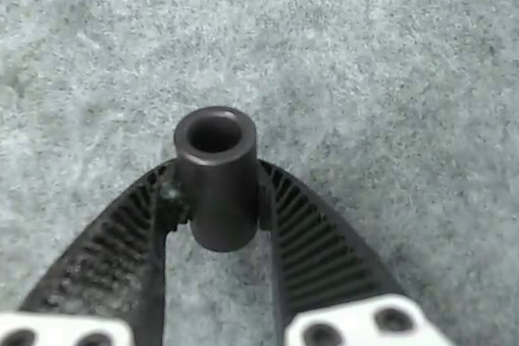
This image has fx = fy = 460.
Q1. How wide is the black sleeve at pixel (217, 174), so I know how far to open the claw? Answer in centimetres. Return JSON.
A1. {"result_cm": 1.9}

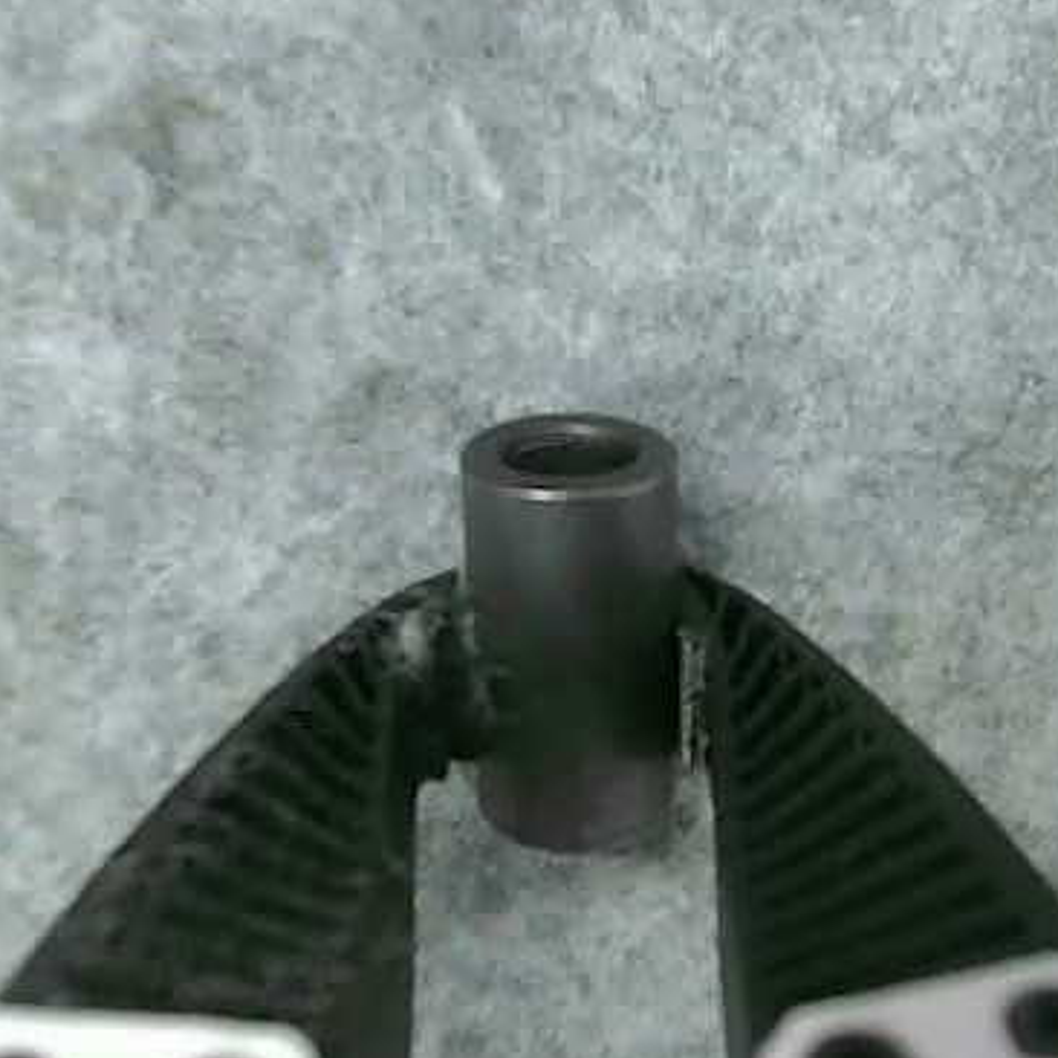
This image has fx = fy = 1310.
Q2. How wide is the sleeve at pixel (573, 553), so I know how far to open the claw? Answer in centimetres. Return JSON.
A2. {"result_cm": 1.7}

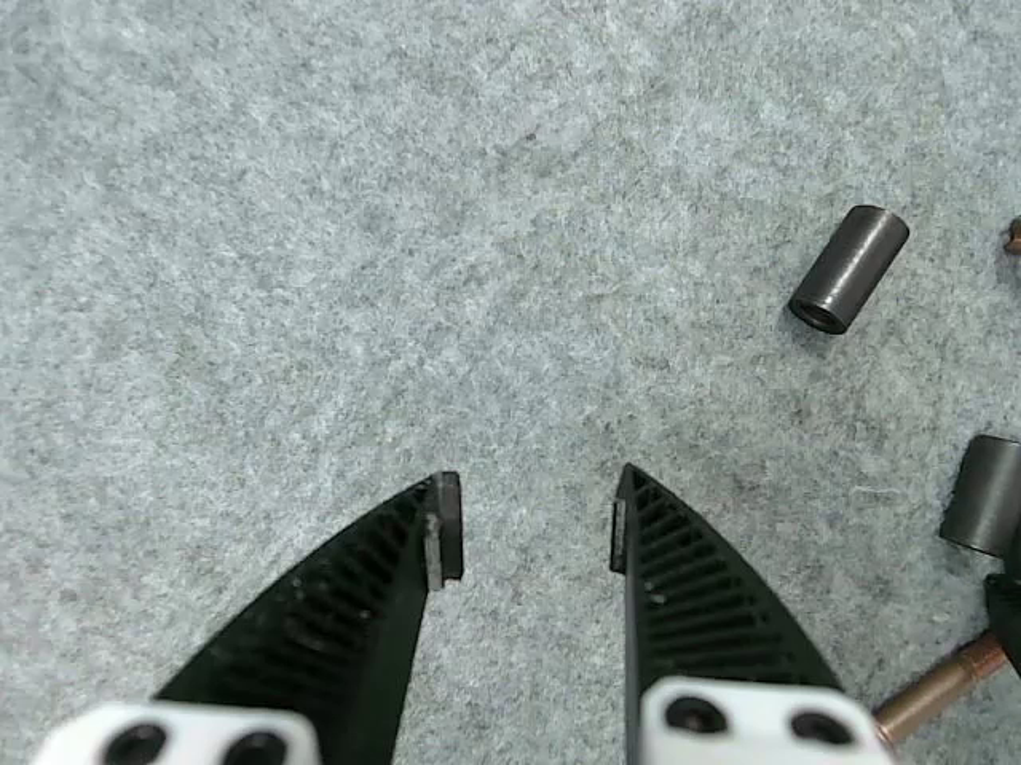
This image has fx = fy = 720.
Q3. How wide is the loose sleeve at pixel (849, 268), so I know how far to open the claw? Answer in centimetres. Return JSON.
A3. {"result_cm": 1.6}

